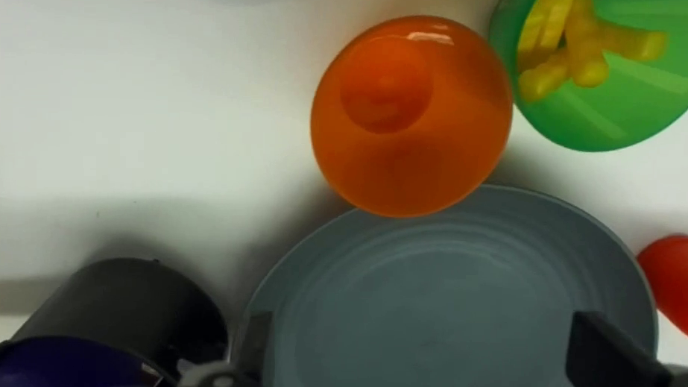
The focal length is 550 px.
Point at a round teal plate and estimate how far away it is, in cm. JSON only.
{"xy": [421, 306], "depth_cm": 34.3}
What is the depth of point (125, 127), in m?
0.292
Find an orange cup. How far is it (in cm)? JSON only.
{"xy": [411, 109], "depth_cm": 28.5}
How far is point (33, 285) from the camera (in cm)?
33.8
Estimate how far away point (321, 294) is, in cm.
33.4
